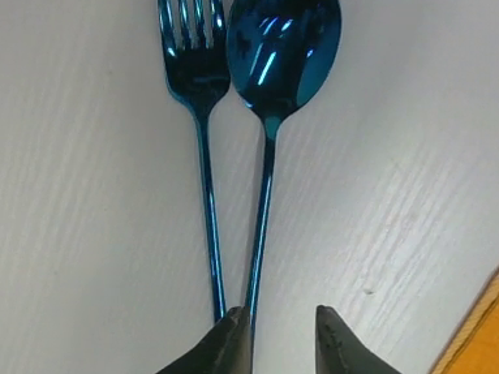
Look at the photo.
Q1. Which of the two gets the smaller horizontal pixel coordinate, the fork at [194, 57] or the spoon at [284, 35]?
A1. the fork

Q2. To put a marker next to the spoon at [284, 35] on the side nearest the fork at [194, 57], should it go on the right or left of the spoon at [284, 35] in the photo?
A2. left

